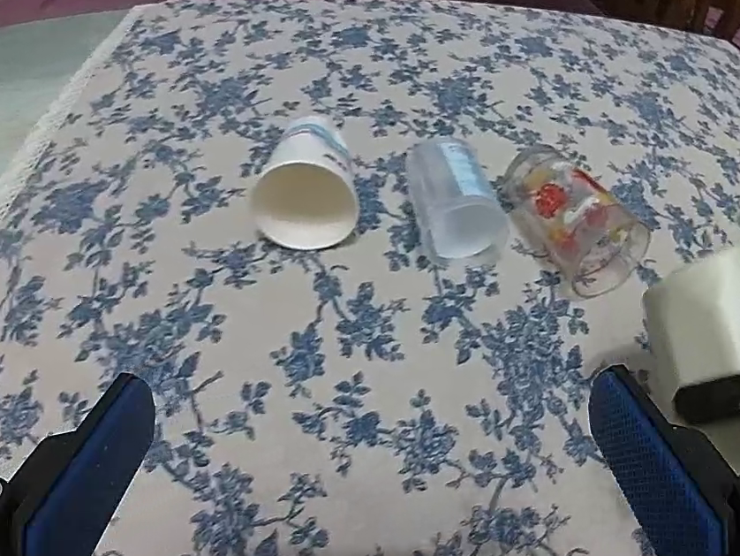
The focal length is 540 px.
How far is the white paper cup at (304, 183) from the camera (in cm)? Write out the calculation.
True span ≈ 6.6 cm
Edge pixels: (251, 192), (352, 176)
Span in pixels = sqrt((352 - 251)^2 + (192 - 176)^2) = 102 px
Distance from the camera = focal length * true span / span in pixels = 540 * 6.6 / 102 = 34.9 cm
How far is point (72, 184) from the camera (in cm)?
41.3
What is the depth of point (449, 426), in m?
0.28
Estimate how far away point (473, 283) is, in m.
0.36
